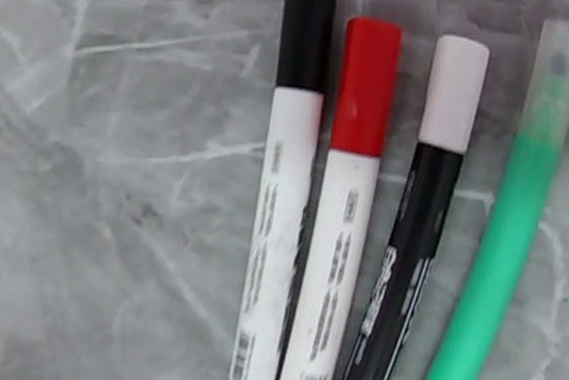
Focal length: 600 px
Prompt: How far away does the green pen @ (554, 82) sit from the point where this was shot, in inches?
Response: 5.8 inches, roughly.

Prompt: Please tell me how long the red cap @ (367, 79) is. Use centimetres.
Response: I'd guess 3.8 centimetres.

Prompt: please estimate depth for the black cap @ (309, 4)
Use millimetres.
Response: The black cap @ (309, 4) sits about 164 millimetres away.

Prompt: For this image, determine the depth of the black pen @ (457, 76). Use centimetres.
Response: About 15.2 centimetres.

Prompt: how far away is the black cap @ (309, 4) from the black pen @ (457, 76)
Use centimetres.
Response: Estimated: 4.7 centimetres.

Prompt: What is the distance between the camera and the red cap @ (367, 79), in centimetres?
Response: 16.0 centimetres or so.

